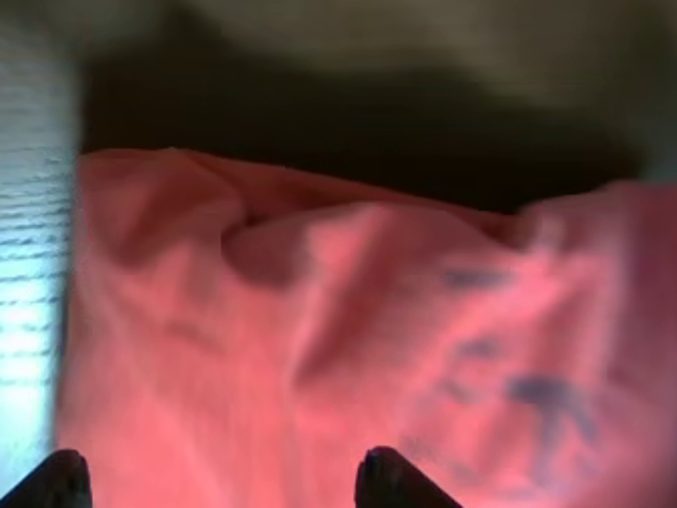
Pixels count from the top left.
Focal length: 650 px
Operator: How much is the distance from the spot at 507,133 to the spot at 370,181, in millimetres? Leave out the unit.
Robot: 45
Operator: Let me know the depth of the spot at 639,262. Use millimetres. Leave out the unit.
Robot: 212
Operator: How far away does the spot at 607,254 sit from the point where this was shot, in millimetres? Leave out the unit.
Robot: 204
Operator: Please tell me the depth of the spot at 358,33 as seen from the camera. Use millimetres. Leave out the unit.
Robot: 172
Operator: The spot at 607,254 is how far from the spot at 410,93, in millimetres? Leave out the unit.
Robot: 75
